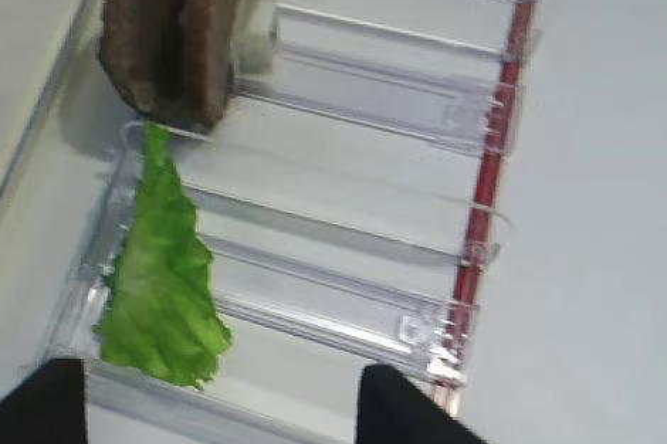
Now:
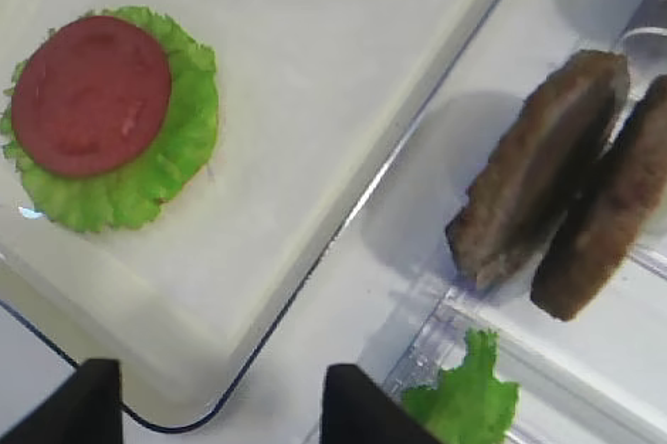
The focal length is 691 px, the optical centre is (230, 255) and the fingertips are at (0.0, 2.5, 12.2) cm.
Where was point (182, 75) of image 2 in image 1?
out of view
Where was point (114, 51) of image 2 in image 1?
out of view
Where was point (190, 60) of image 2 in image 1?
out of view
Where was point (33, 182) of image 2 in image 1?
out of view
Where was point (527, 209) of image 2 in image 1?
[157, 36]
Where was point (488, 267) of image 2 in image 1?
[141, 86]
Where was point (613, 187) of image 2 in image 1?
out of view
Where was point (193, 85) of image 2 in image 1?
out of view
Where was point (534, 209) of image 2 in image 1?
[165, 39]
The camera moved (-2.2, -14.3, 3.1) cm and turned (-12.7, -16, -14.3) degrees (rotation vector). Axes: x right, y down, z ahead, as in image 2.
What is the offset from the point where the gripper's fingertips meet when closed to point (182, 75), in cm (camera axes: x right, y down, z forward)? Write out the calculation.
Match in image 1: out of view, so can't triangulate
Estimated depth ≈ 33.7 cm
Right of the camera = (x - centre x) × depth / focal length = (182 - 230) × 33.7 / 691 = -2.3 cm
Down from the camera = (y - centre y) × depth / focal length = (75 - 255) × 33.7 / 691 = -8.8 cm
Offset = (right, down, depth) - fingertips = (-2.3, -8.8, 33.7) - (0.0, 2.5, 12.2) = (-2.3, -11.3, 21.5) cm
Would the fingertips close on that exact spot? no
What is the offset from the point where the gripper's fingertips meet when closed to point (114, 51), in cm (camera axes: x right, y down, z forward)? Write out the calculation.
Match in image 1: out of view, so can't triangulate
Estimated depth ≈ 34.2 cm
Right of the camera = (x - centre x) × depth / focal length = (114 - 230) × 34.2 / 691 = -5.7 cm
Down from the camera = (y - centre y) × depth / focal length = (51 - 255) × 34.2 / 691 = -10.1 cm
Offset = (right, down, depth) - fingertips = (-5.7, -10.1, 34.2) - (0.0, 2.5, 12.2) = (-5.7, -12.6, 22.0) cm
Would the fingertips close on that exact spot? no
